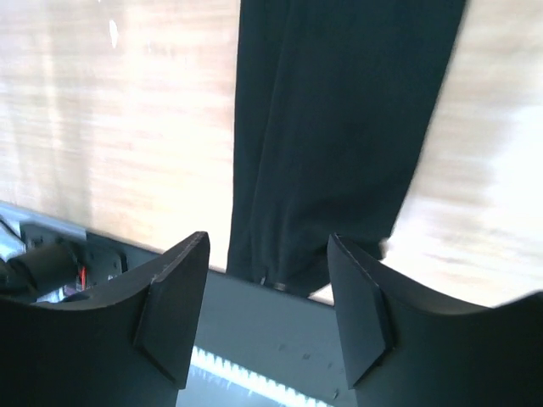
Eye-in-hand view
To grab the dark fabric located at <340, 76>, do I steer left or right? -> right
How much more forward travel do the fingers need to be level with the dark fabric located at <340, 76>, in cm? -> 14.5 centimeters
